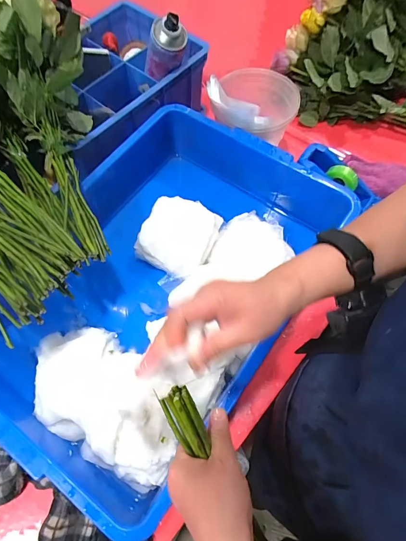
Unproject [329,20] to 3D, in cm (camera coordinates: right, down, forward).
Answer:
(26.4, -52.5, 74.5)

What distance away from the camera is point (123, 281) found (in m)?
0.59

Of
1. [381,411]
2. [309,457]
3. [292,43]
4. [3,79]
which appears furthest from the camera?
[292,43]

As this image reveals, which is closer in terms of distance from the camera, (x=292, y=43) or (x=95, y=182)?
(x=95, y=182)

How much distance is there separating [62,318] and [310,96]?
76.4 cm

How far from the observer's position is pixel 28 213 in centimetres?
40.3

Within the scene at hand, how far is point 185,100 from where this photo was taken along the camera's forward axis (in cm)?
71.7

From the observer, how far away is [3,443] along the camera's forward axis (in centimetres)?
35.1

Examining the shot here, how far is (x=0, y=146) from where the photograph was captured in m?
0.48

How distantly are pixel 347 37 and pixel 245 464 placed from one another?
36.24 inches

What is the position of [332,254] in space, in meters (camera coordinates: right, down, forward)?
(0.120, -0.013, 0.306)

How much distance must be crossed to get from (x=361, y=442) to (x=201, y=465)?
0.15 metres

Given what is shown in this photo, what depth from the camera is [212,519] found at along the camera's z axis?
9.22 inches

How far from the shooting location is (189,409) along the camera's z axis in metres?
0.28

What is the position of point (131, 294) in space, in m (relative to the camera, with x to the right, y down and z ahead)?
(-0.132, 0.046, 0.568)

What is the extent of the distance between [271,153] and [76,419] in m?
0.54

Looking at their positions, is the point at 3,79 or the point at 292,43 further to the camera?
the point at 292,43

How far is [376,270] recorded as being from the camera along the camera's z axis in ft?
1.03

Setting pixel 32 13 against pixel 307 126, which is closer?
pixel 32 13

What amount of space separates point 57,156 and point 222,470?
476mm

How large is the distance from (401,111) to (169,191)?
1.844 ft

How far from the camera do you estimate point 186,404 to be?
0.937 ft

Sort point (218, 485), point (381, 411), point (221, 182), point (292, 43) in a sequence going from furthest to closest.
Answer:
1. point (292, 43)
2. point (221, 182)
3. point (218, 485)
4. point (381, 411)
